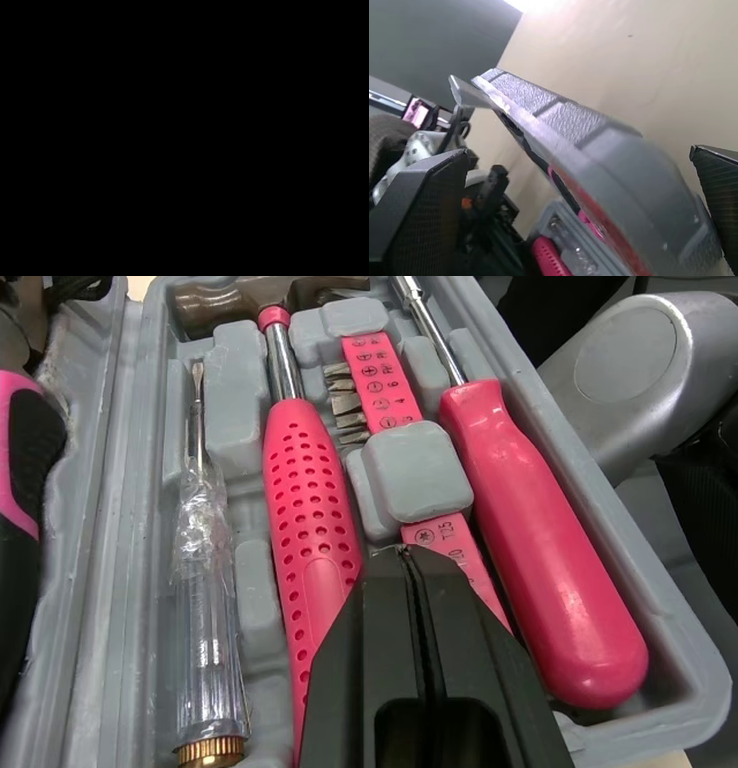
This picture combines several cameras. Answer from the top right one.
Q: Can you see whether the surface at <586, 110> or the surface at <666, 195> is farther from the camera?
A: surface at <586, 110>
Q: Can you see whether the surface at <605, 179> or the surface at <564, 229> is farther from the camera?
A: surface at <564, 229>
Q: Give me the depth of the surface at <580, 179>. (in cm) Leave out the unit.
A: 7.5
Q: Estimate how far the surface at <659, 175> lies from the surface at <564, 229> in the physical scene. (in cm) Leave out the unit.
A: 19.9
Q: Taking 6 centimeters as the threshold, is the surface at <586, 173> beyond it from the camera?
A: Yes.
